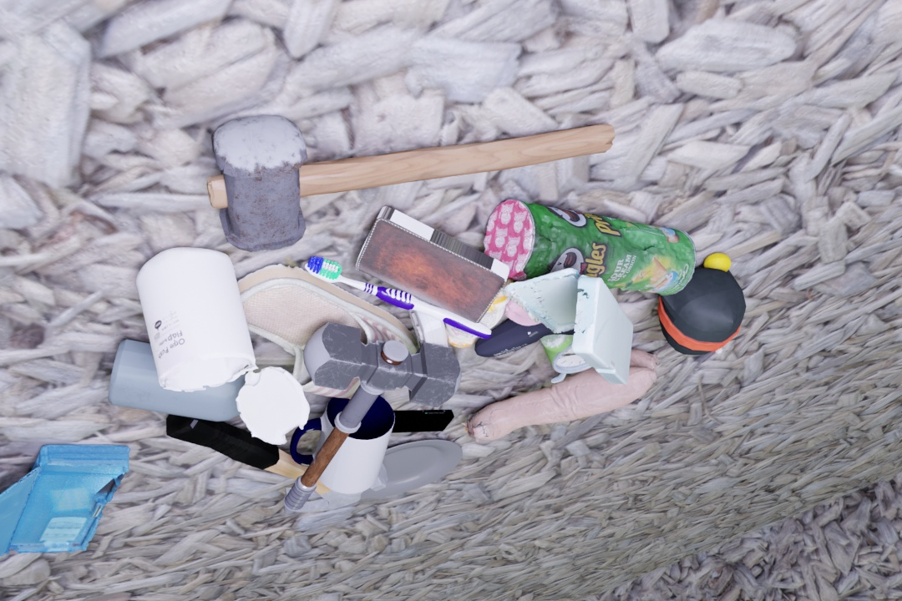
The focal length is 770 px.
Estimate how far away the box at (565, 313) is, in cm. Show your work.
Edge pixels: (512, 282), (626, 382)
True size across the line of sight ≈ 14.3 cm
Apparent size = sqrt((626 - 512)^2 + (382 - 282)^2) = 152 px
Distance from the camera = focal length * true size / apparent size = 770 * 14.3 / 152 = 72.4 cm
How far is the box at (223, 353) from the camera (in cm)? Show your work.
Edge pixels: (164, 250), (273, 444)
True size across the line of sight ≈ 18.1 cm
Apparent size = sqrt((273 - 164)^2 + (444 - 250)^2) = 223 px
Distance from the camera = focal length * true size / apparent size = 770 * 18.1 / 223 = 62.5 cm
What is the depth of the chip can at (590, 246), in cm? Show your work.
Edge pixels: (484, 234), (694, 272)
True size across the line of sight ≈ 20.7 cm
Apparent size = sqrt((694 - 484)^2 + (272 - 234)^2) = 213 px
Distance from the camera = focal length * true size / apparent size = 770 * 20.7 / 213 = 74.8 cm
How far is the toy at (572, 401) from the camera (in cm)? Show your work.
Edge pixels: (471, 437), (656, 368)
True size across the line of sight ≈ 26.2 cm
Apparent size = sqrt((656 - 471)^2 + (437 - 368)^2) = 197 px
Distance from the camera = focal length * true size / apparent size = 770 * 26.2 / 197 = 102.4 cm
